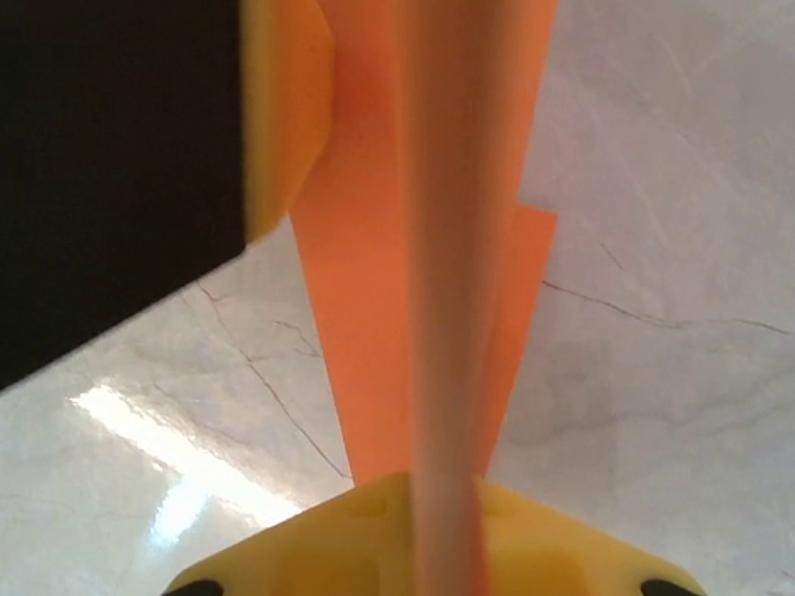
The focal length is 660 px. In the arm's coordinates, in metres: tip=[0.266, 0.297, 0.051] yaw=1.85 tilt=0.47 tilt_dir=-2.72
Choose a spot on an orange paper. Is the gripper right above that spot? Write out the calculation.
Orange paper: at (369, 277)
Going straight down, the gripper lands at: (443, 435)
Gap right in the image ≈ -0.015 m
Gap up in the image ≈ 0.032 m
Image right, in the arm's axes = (cos(yaw), sin(yaw)) = (cos(1.85), sin(1.85)) = (-0.276, 0.961)
Image up, in the arm's axes = (-sin(yaw), cos(yaw)) = (-0.961, -0.276)
Move = gap right × image right + gap up × image up = -0.015 × (-0.276, 0.961) + 0.032 × (-0.961, -0.276) = (-0.027, -0.023) m
Target = tip + move = (0.266, 0.297) + (-0.027, -0.023) = (0.239, 0.274) m
Distance to move = √((-0.027)² + (-0.023)²) = 0.035 m
Lined up (within 0.02 m)? 0.035 ≥ 0.02, so no
